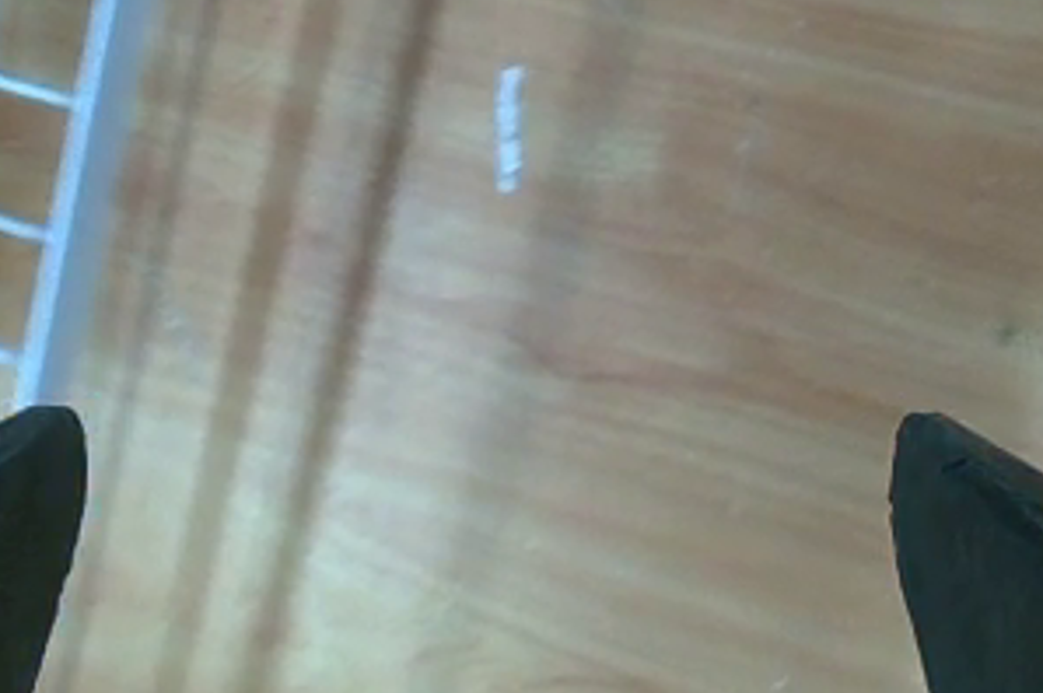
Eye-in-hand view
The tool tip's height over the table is 13.6cm.
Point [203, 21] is 0.0cm above the table.
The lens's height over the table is 27.6cm.
